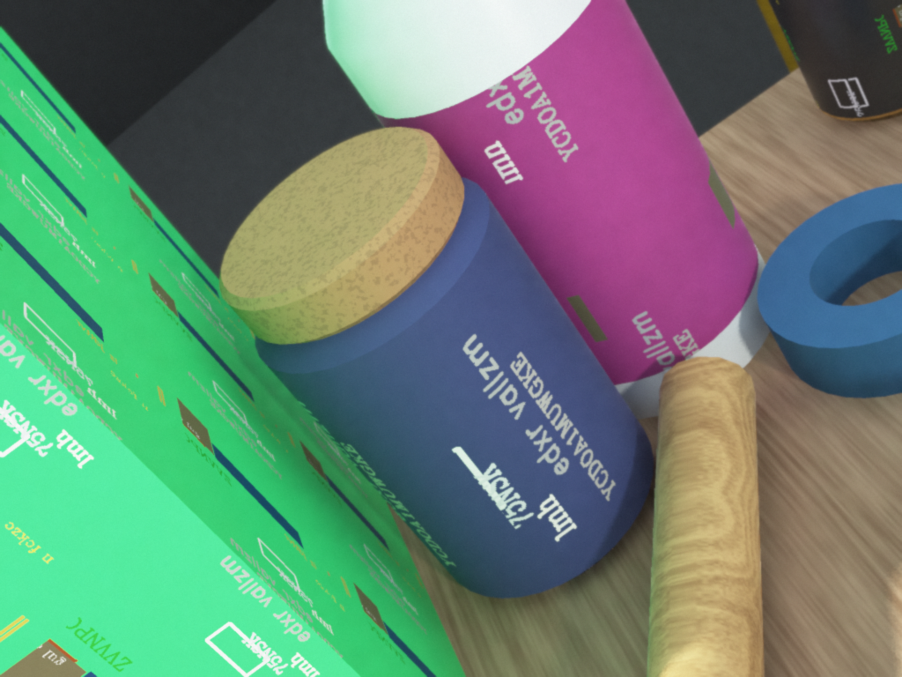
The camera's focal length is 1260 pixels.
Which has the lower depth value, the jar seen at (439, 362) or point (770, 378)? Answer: The jar seen at (439, 362) is closer.
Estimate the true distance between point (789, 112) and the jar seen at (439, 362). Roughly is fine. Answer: approx 21 cm
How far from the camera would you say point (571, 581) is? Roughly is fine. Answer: Its depth is about 33 cm.
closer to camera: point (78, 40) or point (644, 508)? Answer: Closer: point (644, 508)
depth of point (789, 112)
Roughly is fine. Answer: 43 cm, roughly.
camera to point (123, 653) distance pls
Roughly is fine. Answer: 22 cm or so.
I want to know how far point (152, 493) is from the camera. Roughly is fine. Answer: That's 20 cm.
